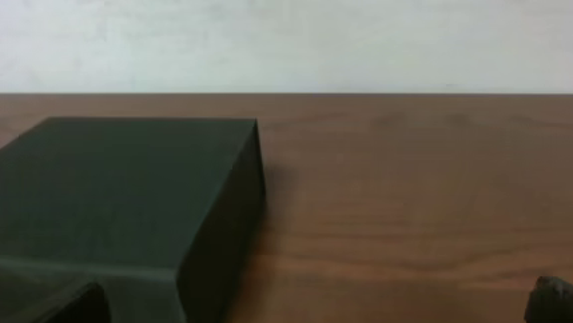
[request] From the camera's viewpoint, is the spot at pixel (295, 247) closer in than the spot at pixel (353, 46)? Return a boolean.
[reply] True
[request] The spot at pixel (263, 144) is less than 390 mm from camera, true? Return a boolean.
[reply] False
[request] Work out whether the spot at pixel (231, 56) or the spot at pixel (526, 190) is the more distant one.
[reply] spot at pixel (231, 56)
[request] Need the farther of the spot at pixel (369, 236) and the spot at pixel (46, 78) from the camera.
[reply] spot at pixel (46, 78)
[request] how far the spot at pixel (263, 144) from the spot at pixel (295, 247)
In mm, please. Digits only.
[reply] 177
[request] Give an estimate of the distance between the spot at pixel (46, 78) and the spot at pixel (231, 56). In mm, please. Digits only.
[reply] 315
